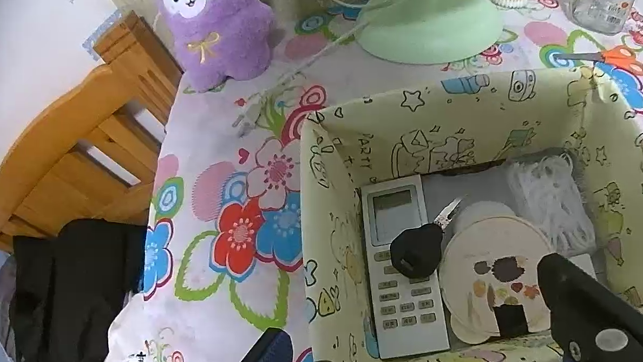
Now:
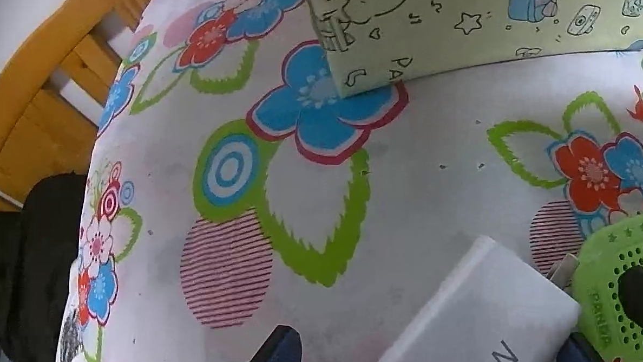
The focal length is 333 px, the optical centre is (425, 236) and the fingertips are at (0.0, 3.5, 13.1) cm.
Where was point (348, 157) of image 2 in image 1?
out of view
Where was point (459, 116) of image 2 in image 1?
out of view
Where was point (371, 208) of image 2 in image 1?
out of view
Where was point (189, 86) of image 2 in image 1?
[230, 303]
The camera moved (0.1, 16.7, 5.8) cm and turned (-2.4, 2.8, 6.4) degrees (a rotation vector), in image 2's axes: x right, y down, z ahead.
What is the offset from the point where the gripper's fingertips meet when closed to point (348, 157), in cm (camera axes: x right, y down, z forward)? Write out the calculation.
In image 1: out of view, so can't triangulate
Depth ≈ 14.6 cm
Right of the camera ≈ -3.5 cm
Down from the camera ≈ -3.6 cm
Offset = (right, down, depth) - fingertips = (-3.5, -3.6, 14.6) - (0.0, 3.5, 13.1) = (-3.5, -7.1, 1.5) cm
Would the fingertips close on that exact spot? no
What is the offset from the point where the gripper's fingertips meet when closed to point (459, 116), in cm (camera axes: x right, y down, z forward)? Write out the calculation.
In image 1: out of view, so can't triangulate
Depth ≈ 15.1 cm
Right of the camera ≈ 1.6 cm
Down from the camera ≈ -5.7 cm
Offset = (right, down, depth) - fingertips = (1.6, -5.7, 15.1) - (0.0, 3.5, 13.1) = (1.6, -9.2, 2.0) cm
Would the fingertips close on that exact spot? no
